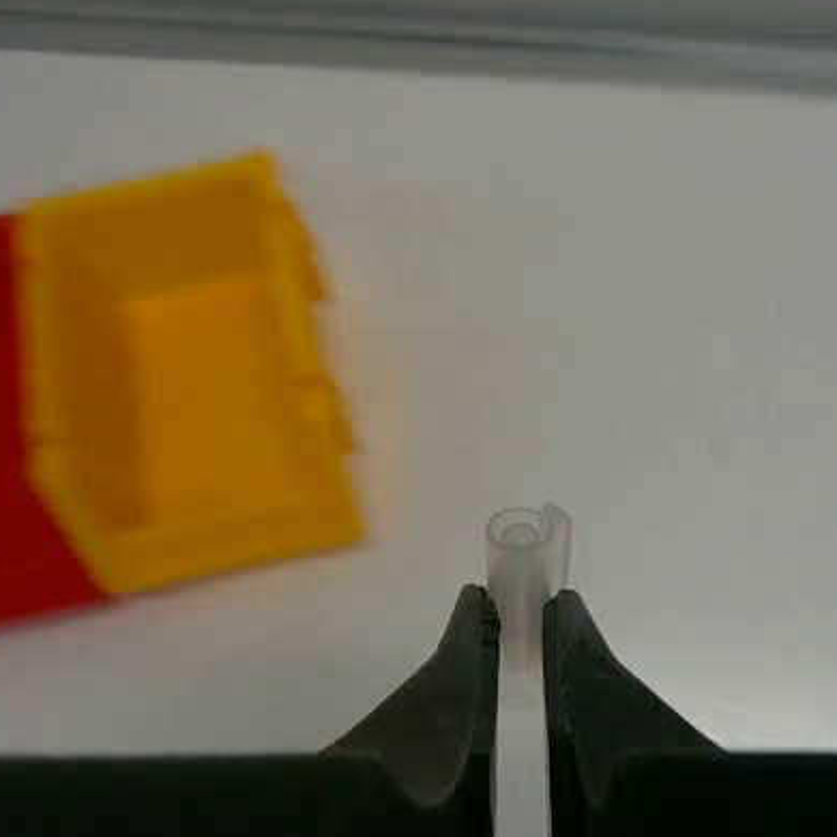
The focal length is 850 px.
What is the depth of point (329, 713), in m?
0.383
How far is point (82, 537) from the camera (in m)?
0.358
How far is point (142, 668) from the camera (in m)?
0.394
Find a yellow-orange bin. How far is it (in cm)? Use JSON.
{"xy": [187, 423], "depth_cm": 42.6}
